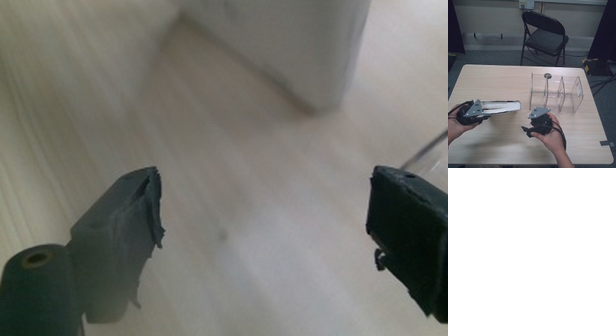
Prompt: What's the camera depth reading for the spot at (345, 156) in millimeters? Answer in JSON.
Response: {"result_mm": 221}

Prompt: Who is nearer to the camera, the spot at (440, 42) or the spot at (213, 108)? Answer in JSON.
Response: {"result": "spot at (213, 108)"}

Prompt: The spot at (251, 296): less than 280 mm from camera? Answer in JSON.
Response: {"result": true}

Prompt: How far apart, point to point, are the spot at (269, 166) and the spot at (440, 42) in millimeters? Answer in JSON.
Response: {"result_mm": 213}

